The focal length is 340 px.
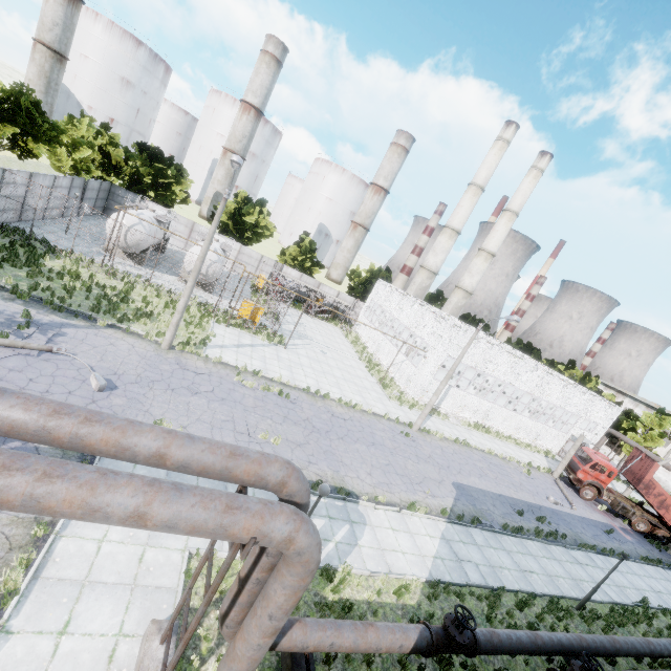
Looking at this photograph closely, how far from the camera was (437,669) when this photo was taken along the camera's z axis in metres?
9.47

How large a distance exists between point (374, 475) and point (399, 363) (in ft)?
58.2

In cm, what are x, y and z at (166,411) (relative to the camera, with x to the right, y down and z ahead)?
(-693, 311, 1373)

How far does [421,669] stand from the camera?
910 cm

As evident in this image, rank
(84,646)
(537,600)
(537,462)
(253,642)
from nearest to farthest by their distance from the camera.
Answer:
(253,642) → (84,646) → (537,600) → (537,462)

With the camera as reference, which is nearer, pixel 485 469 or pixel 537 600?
pixel 537 600

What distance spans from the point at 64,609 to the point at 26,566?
4.17 ft

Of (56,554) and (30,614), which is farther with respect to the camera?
(56,554)

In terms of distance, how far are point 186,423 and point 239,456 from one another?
961 cm

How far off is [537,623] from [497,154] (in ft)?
159

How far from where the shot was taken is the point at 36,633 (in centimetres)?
640

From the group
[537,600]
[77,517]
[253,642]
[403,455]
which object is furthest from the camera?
[403,455]

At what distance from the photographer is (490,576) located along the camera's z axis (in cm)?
1410

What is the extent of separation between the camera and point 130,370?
1503 cm

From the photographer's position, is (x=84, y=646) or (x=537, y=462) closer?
(x=84, y=646)

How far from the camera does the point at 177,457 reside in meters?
4.95

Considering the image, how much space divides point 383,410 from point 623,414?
3724 cm

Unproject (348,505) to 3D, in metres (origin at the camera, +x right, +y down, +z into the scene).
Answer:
(0.54, 7.03, 13.84)

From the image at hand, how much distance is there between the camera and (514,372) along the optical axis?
32250 millimetres

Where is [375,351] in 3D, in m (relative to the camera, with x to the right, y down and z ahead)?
(4.64, 1.87, 38.56)

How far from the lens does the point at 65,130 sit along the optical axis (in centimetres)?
2886

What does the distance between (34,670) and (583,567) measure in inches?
931

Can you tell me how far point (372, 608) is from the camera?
33.5 feet
